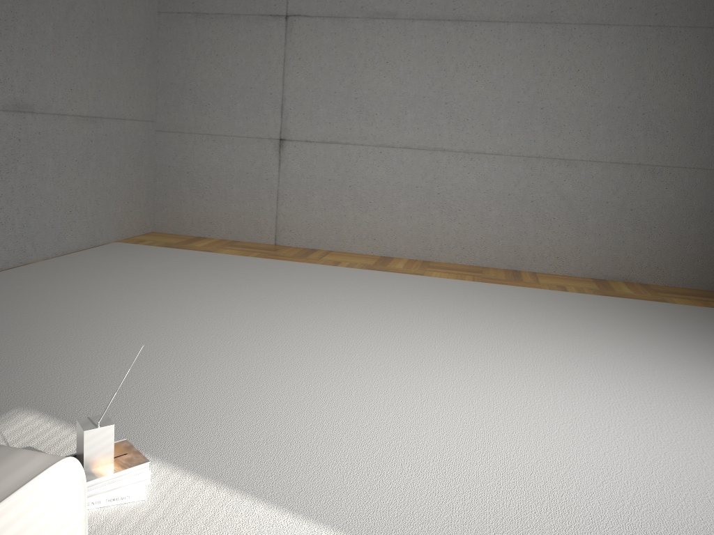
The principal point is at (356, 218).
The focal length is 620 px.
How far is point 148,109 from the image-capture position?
21.0 feet

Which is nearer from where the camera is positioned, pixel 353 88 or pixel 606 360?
pixel 606 360

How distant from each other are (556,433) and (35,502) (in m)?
2.06

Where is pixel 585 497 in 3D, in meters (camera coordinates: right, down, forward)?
(0.78, 0.95, 2.10)

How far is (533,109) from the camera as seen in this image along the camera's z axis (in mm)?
5727

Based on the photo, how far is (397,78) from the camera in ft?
19.5

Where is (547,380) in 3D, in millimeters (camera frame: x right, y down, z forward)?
(974, 827, 3149)

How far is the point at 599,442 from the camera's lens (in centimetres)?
251

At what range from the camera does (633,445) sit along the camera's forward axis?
2.50 metres

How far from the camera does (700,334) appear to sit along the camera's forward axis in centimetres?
415

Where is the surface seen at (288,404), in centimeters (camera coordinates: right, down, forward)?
(-30, 81, 266)

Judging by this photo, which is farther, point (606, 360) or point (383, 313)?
point (383, 313)

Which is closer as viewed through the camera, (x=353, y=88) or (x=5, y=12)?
(x=5, y=12)

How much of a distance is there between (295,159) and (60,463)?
5.21m

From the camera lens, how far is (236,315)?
153 inches

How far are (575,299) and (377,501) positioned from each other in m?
3.38

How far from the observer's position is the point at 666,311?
4735 millimetres

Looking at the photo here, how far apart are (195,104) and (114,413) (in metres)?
4.46

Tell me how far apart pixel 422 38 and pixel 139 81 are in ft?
9.30

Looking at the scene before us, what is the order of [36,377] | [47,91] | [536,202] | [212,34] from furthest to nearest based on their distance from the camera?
1. [212,34]
2. [536,202]
3. [47,91]
4. [36,377]

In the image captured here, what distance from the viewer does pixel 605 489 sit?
2.16m

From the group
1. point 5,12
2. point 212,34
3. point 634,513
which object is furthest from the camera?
point 212,34

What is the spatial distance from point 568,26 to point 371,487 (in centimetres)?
477
